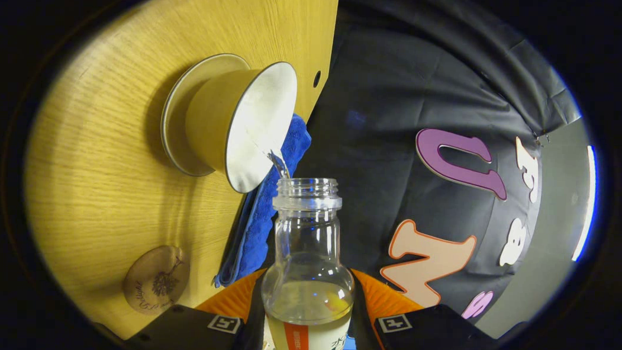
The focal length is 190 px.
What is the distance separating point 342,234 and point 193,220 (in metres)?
0.376

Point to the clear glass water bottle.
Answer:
[308,276]

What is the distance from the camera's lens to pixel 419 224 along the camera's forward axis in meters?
0.451

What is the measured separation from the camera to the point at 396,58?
572mm

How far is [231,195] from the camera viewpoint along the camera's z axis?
0.294 metres

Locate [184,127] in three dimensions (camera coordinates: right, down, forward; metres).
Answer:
(-0.104, -0.047, 0.127)

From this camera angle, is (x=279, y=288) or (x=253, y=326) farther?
(x=279, y=288)

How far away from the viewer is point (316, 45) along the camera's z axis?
1.304 feet

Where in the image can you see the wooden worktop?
(109,164)

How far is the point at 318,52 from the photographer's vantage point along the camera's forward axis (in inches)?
17.10

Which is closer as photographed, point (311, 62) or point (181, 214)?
point (181, 214)

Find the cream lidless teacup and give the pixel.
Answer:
(239, 119)

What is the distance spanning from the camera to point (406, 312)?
0.205ft

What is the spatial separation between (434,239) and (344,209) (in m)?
0.290

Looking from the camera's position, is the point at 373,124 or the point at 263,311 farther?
the point at 373,124

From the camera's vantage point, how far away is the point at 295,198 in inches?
4.01

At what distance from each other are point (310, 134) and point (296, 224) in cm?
49.4

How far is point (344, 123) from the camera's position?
0.559 m

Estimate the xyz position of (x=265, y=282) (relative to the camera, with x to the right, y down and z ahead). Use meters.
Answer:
(-0.029, 0.075, 0.099)

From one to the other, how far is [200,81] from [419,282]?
0.673 metres
